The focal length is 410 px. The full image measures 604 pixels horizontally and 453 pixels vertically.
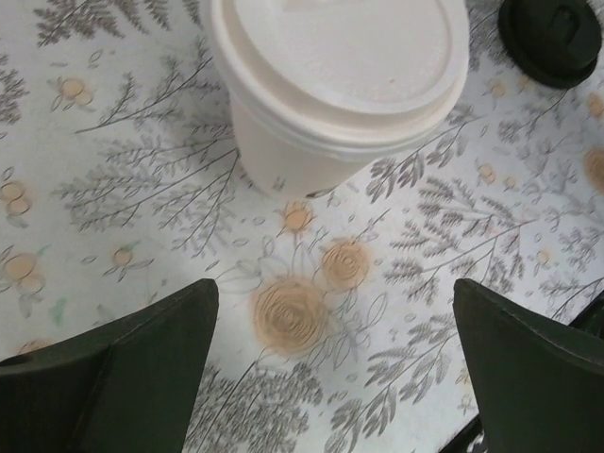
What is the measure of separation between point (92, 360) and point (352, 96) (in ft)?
0.30

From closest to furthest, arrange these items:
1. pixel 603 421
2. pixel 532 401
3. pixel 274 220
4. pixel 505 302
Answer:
pixel 603 421 → pixel 532 401 → pixel 505 302 → pixel 274 220

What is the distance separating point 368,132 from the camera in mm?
123

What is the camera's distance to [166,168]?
223 millimetres

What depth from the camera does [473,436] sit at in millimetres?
220

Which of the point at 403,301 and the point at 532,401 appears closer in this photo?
the point at 532,401

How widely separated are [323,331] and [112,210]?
12.4cm

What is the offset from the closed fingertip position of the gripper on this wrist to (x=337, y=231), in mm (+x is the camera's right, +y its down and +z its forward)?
(8, -17, 85)

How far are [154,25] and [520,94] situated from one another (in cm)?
25.0

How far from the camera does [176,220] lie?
0.22 m

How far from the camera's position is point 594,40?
0.944 feet

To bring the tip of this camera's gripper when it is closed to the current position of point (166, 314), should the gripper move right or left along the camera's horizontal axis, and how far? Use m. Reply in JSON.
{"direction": "left", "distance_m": 0.048}

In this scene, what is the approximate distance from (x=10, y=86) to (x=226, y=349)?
0.17 meters

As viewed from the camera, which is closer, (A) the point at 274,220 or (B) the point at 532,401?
(B) the point at 532,401

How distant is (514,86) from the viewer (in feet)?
0.94

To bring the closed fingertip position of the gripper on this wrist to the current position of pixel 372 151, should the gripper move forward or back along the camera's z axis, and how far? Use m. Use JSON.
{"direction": "back", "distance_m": 0.022}

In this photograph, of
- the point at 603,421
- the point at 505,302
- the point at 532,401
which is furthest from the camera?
the point at 505,302

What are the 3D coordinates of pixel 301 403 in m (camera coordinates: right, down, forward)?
(0.000, 0.091, 0.208)

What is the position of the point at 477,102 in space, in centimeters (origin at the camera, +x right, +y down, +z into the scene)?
(12.4, -8.8, 27.5)

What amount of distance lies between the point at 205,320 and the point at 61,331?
98 millimetres

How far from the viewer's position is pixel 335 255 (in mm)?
230

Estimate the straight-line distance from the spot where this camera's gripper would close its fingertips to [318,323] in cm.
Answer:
7.7

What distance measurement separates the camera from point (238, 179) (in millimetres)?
229

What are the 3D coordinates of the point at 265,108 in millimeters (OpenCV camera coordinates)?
(-10, -35, 120)

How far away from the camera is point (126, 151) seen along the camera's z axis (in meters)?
0.22

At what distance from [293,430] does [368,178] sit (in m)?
0.14

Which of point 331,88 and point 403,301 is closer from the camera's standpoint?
point 331,88
